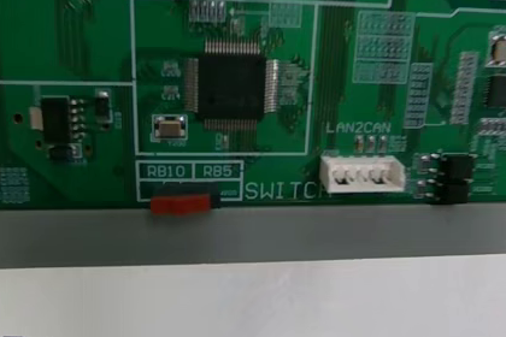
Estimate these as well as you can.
[request] What would a ruler say the white connector at [364, 175] is, lengthwise? Reply in plain English.
[reply] The overall length of the white connector at [364, 175] works out to 0.5 inches.
[request] Tell me the distance from the viewpoint to the white connector at [364, 175]. Reply in plain English.
[reply] The depth of the white connector at [364, 175] is 3.0 inches.
